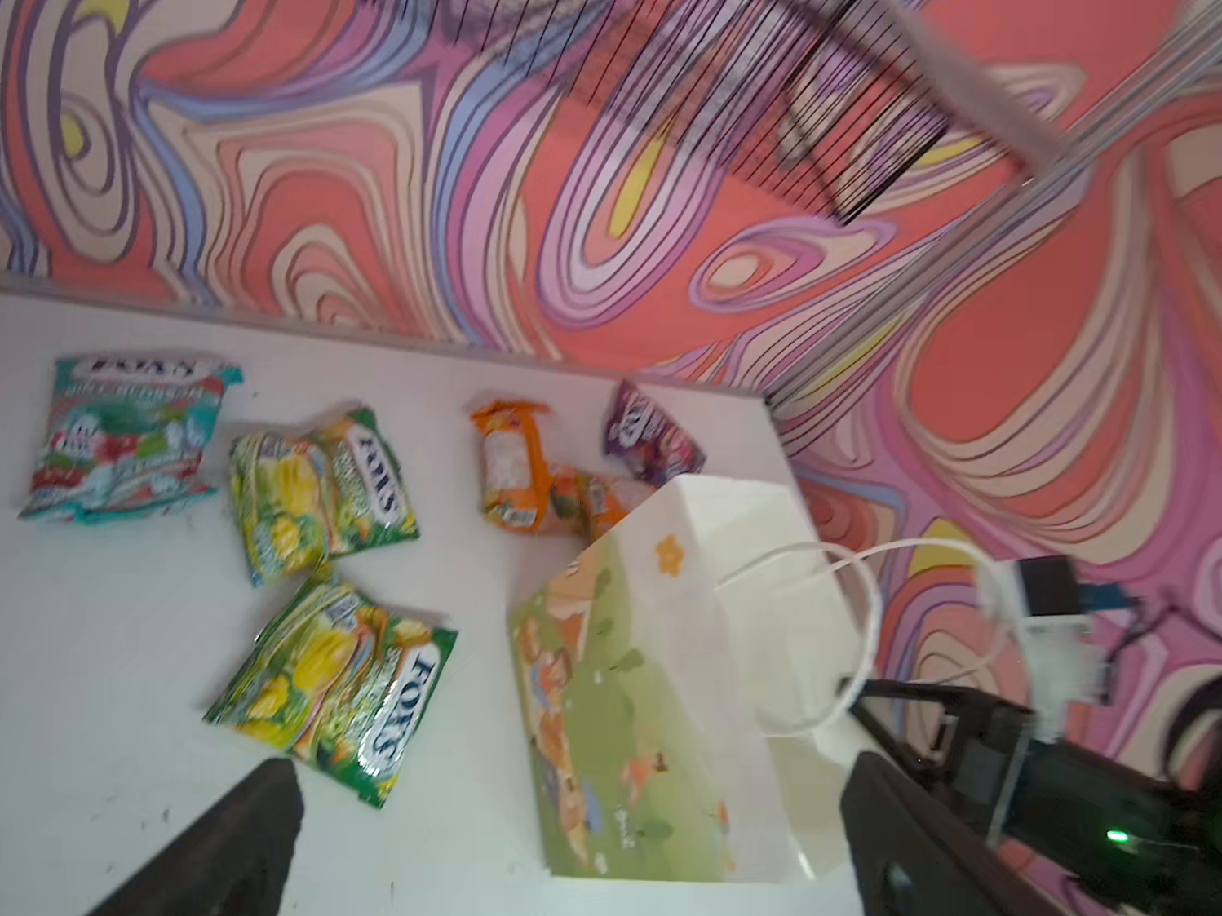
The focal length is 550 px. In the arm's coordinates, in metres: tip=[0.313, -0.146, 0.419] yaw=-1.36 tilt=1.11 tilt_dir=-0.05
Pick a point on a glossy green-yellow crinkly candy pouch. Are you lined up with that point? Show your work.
Glossy green-yellow crinkly candy pouch: pixel (320, 497)
Where the gripper would land if lowered vertically: (299, 855)
Offset right in the image: about -0.045 m (measured parallel to the ground, though from here the point appears right of the landing spot)
Offset up in the image: about 0.248 m
Image right, in the arm's axes = (cos(yaw), sin(yaw)) = (cos(-1.36), sin(-1.36)) = (0.209, -0.978)
Image up, in the arm's axes = (-sin(yaw), cos(yaw)) = (0.978, 0.209)
Move = offset right * image right + offset up * image up = -0.045 * (0.209, -0.978) + 0.248 * (0.978, 0.209) = (0.233, 0.096) m
Goal = tip + move = (0.313, -0.146) + (0.233, 0.096) = (0.546, -0.050) m
Distance to move = sqrt(0.233^2 + 0.096^2) = 0.252 m
Lined up (within 0.02 m)? 0.252 >= 0.02, so no
